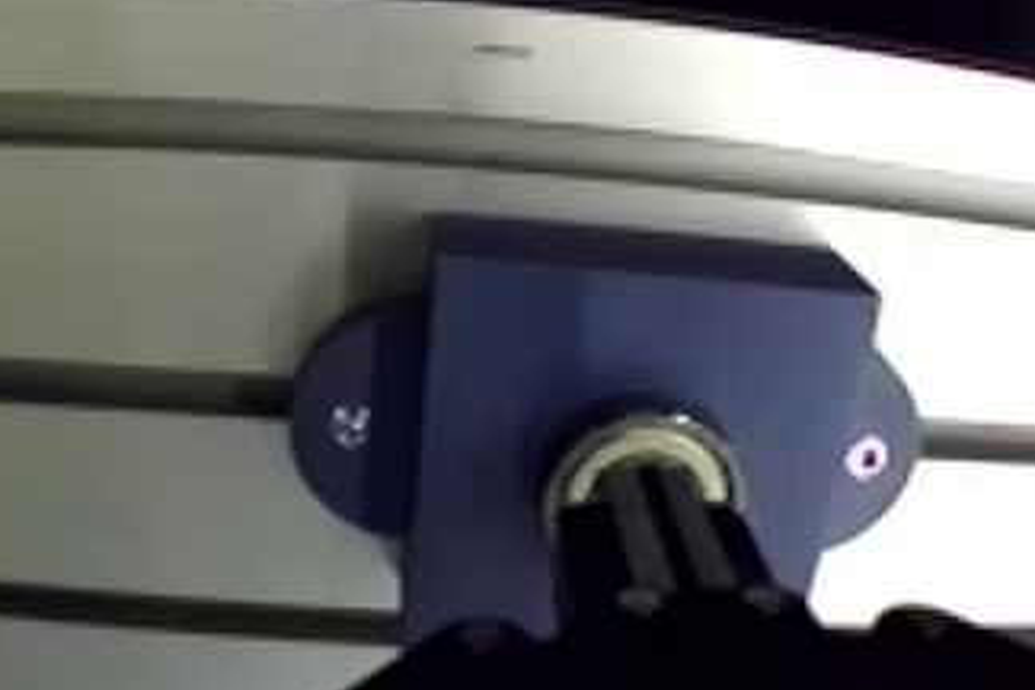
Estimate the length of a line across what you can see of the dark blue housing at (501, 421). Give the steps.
Physical size ~ 10.3 cm
Edges: (293, 460), (877, 351)
Size in the image = sqrt((877 - 293)**2 + (460 - 351)**2) = 594 px
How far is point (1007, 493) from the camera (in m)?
0.239
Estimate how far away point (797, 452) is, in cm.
20.4
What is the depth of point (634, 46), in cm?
19.9
